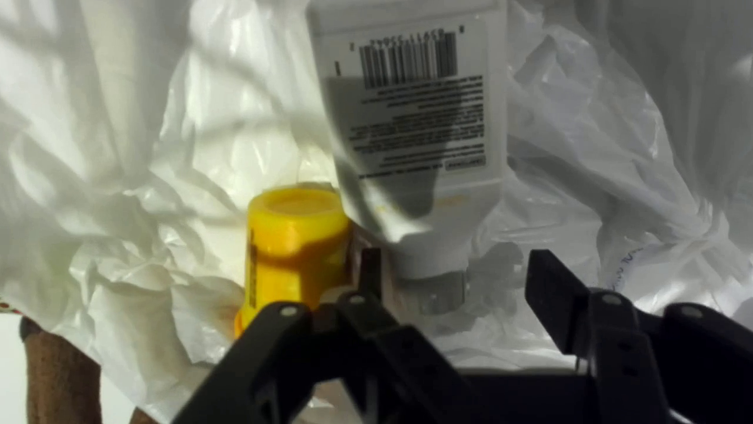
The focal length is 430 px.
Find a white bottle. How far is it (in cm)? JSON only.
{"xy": [412, 66], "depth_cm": 11.9}
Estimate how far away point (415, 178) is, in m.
0.14
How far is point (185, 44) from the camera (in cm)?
14.7
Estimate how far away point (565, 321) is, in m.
0.13
